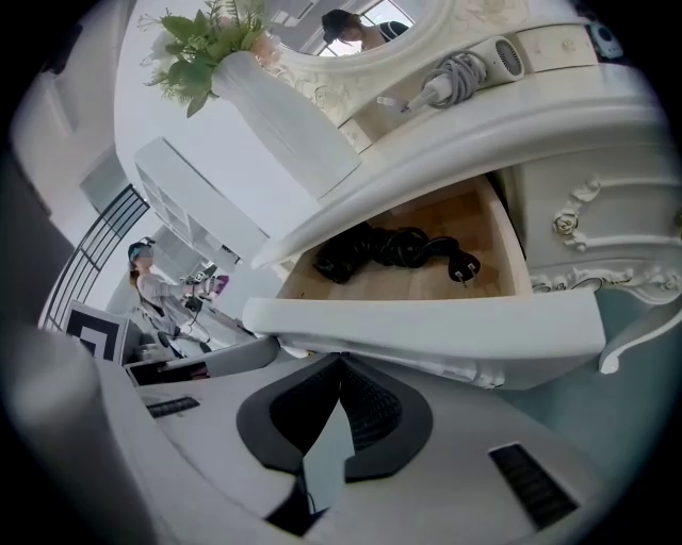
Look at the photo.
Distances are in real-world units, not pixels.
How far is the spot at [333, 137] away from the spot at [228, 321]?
They're about 1609 millimetres apart.
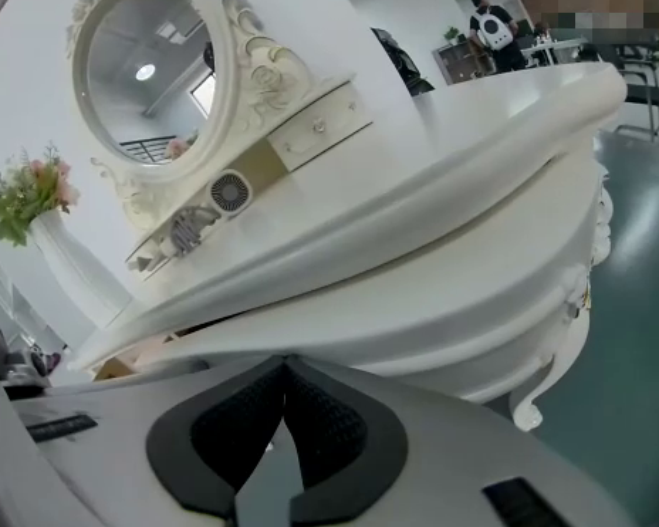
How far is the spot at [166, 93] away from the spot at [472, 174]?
They're about 5856 millimetres apart.
